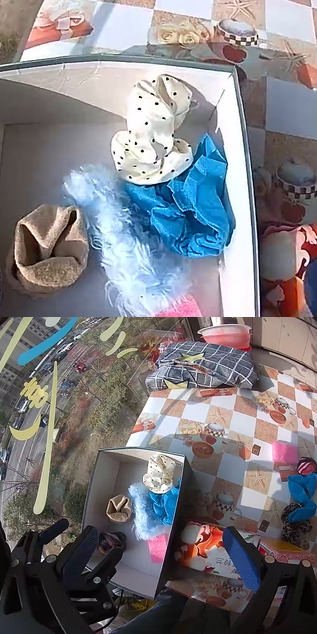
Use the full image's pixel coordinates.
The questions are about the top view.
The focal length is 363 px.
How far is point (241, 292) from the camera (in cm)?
23.7
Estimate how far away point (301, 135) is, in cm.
35.0
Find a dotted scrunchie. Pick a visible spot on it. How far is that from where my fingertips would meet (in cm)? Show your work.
Where the fingertips would meet: at (151, 250), depth ≈ 13.1 cm
Dotted scrunchie: at (154, 131), depth ≈ 26.1 cm
Forward = object depth − fingertip depth = 26.1 − 13.1 = 13.0 cm
Right of the fingertips ≈ 0.2 cm
Down from the fingertips ≈ -5.3 cm
Straight-line distance = √(forward² + right² + down²) = √(13.0² + 0.2² + (-5.3)²) = 14.0 cm
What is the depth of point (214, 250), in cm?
26.6
